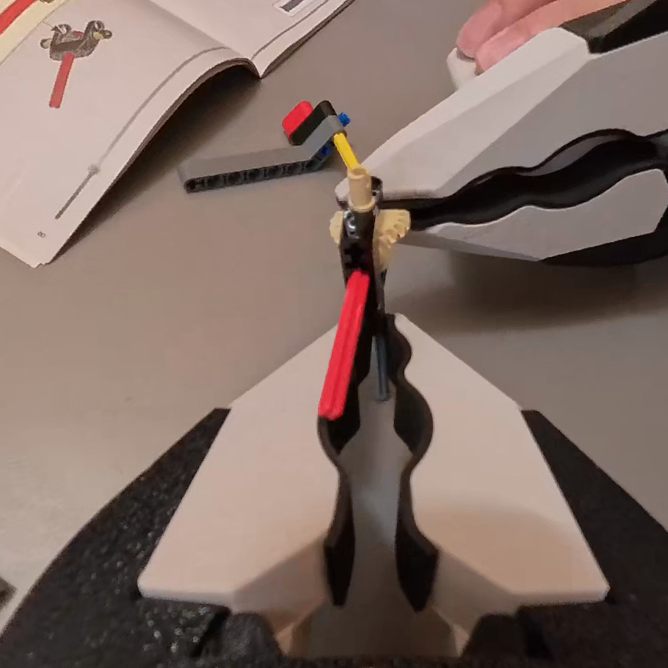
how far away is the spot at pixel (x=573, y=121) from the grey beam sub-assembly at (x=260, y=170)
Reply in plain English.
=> The grey beam sub-assembly at (x=260, y=170) and the spot at pixel (x=573, y=121) sit about 119 millimetres from each other.
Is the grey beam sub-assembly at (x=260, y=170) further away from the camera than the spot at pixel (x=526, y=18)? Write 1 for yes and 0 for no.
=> 1
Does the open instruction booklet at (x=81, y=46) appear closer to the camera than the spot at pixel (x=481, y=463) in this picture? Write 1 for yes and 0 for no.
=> 0
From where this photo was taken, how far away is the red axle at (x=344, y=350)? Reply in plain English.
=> The distance between the lens and the red axle at (x=344, y=350) is 105 millimetres.
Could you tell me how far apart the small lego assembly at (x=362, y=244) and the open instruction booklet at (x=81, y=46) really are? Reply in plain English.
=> As the crow flies, the small lego assembly at (x=362, y=244) to the open instruction booklet at (x=81, y=46) is 146 millimetres.
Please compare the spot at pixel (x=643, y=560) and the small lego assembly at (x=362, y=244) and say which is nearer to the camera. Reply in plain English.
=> Of the two, the spot at pixel (x=643, y=560) and the small lego assembly at (x=362, y=244), the one nearest the camera is the spot at pixel (x=643, y=560).
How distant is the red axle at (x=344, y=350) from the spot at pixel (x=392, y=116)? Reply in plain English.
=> From the spot at pixel (x=392, y=116) to the red axle at (x=344, y=350) it is 169 millimetres.
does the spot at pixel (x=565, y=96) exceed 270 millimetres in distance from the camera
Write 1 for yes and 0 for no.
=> 0
